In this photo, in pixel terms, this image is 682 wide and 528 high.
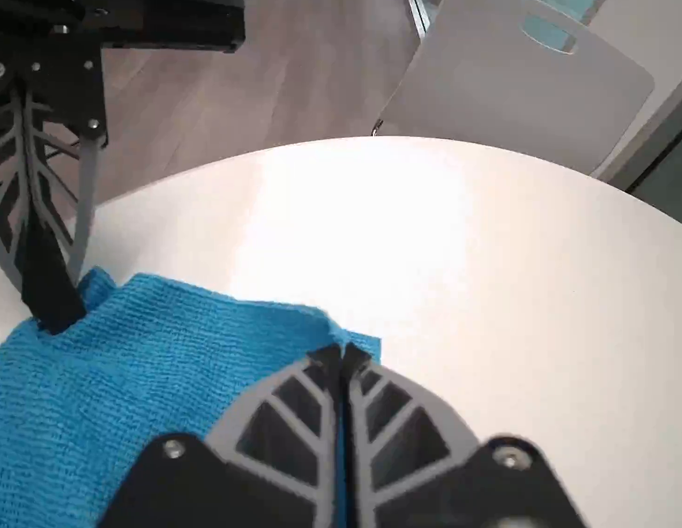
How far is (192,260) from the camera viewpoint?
0.621ft

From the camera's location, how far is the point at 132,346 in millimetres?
153

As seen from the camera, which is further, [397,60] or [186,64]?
[397,60]

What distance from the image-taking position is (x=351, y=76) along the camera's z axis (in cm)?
217.7

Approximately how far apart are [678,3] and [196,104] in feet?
4.796

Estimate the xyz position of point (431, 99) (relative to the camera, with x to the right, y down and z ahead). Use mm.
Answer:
(169, -306, 821)

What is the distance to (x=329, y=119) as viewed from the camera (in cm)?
182.5

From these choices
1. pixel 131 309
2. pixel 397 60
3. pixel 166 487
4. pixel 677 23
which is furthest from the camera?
pixel 397 60

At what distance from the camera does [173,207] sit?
0.668 feet

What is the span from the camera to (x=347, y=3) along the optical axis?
287.4 cm

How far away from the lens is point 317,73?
2060 mm

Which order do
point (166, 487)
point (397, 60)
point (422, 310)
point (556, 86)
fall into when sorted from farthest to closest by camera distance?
point (397, 60) > point (556, 86) > point (422, 310) > point (166, 487)

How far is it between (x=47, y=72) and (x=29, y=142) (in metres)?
0.023

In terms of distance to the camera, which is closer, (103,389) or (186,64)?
(103,389)

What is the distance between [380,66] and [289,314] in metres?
2.475

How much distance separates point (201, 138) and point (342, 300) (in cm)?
139.4

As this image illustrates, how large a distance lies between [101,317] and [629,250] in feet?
1.223

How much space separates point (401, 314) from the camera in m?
0.215

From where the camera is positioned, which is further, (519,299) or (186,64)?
(186,64)

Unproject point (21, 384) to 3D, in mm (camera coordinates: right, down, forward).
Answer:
(-94, 36, 124)

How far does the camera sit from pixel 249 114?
163.6 centimetres

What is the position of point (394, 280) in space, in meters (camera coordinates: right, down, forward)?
(0.027, 0.008, 0.228)

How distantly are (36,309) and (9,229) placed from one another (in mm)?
27
